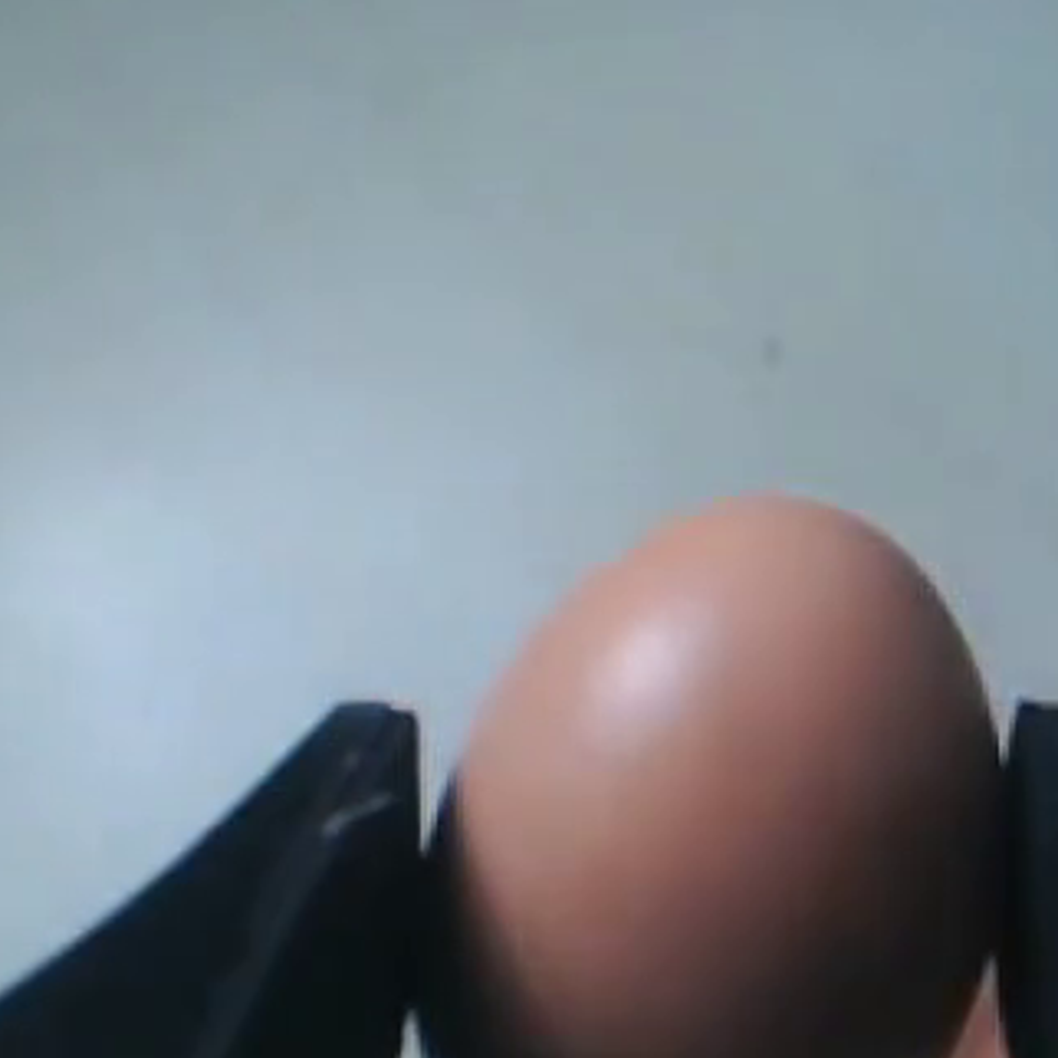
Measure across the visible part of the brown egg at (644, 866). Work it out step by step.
Actual size ~ 3.8 cm
Edge pixels: (439, 848), (995, 899)
Size in pixels = sqrt((995 - 439)**2 + (899 - 848)**2) = 558 px
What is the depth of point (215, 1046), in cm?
7.4
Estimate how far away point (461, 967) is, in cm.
10.4
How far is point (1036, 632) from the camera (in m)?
0.407
